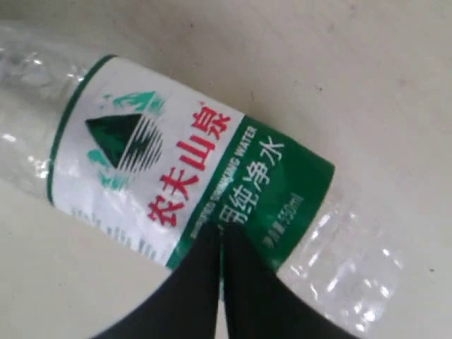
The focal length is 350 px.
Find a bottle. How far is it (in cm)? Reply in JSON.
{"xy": [90, 119], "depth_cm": 11.6}
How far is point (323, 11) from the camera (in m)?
0.127
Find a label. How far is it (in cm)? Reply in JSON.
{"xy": [154, 160], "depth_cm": 11.4}
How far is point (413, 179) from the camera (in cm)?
14.1
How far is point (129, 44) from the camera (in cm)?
14.8
